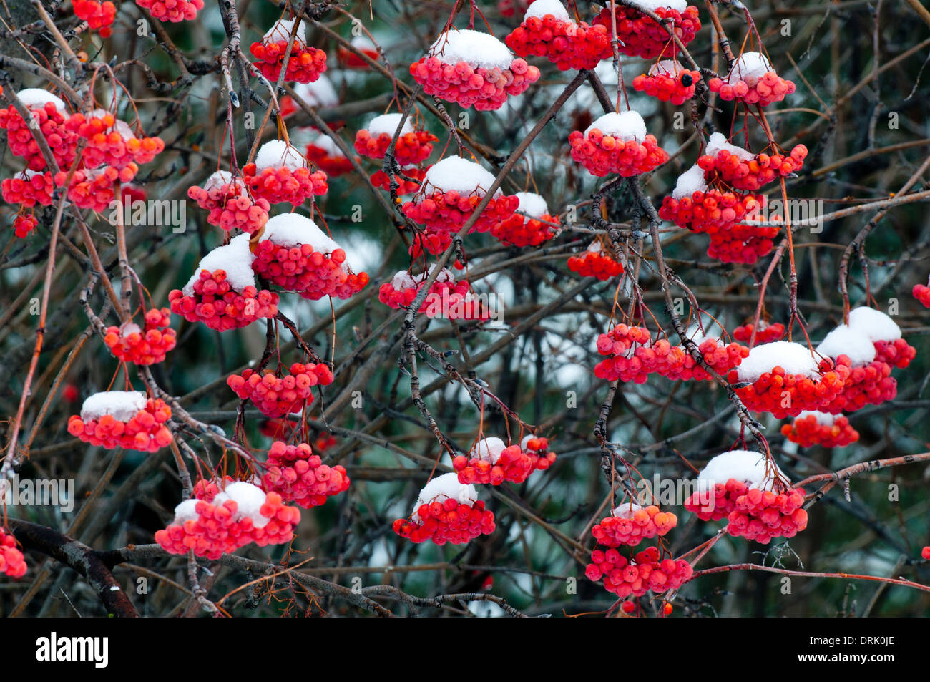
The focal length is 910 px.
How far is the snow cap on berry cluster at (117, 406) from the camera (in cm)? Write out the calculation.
Endpoints: (81, 407), (145, 406)
Actual size: about 14.2 cm
Apparent size = sqrt((145 - 81)^2 + (407 - 406)^2) = 64 px
Depth = focal length * actual size / apparent size = 910 * 14.2 / 64 = 201.9 cm
